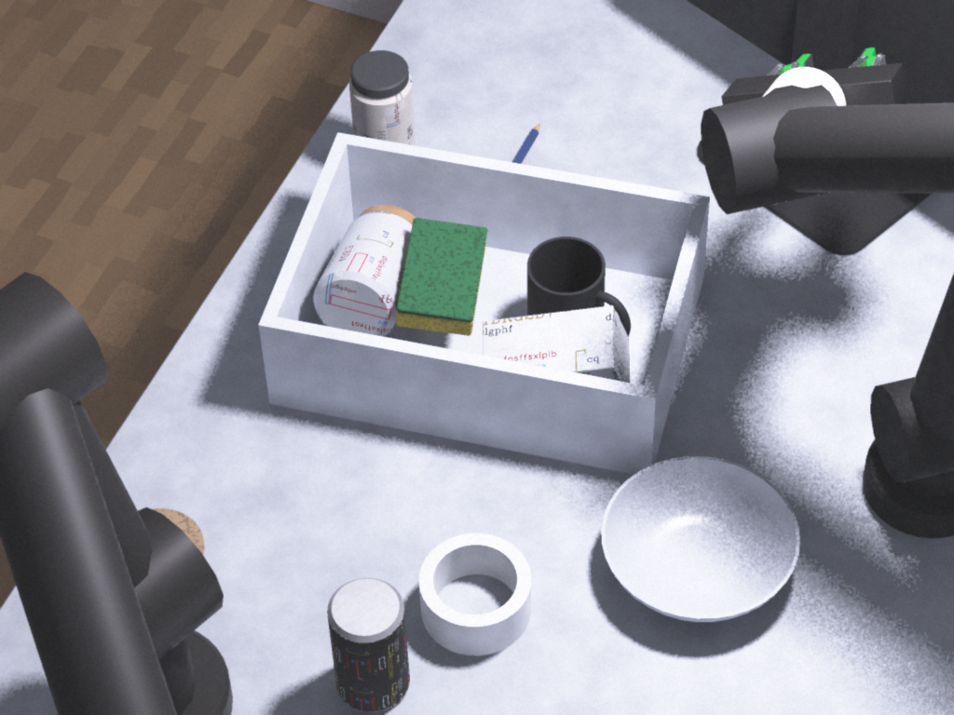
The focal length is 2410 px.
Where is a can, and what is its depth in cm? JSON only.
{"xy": [369, 644], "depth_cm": 204.2}
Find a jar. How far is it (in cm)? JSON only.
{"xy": [366, 273], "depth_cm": 229.5}
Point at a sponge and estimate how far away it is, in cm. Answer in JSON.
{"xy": [442, 276], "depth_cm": 230.5}
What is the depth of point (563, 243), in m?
2.349
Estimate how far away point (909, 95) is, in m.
2.356
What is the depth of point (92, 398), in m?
3.412
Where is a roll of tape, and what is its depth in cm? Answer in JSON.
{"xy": [469, 562], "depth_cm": 220.7}
